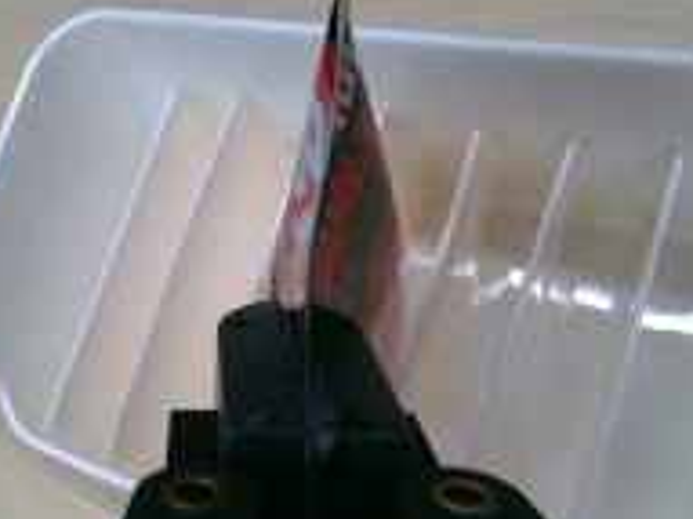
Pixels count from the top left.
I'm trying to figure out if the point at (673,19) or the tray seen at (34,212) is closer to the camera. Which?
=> tray seen at (34,212)
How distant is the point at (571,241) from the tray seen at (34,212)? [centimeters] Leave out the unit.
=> 18.2
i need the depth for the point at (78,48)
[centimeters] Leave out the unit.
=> 25.8
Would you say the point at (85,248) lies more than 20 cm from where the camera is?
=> yes
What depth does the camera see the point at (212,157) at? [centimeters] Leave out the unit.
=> 27.1
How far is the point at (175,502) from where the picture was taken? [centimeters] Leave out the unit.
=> 6.9
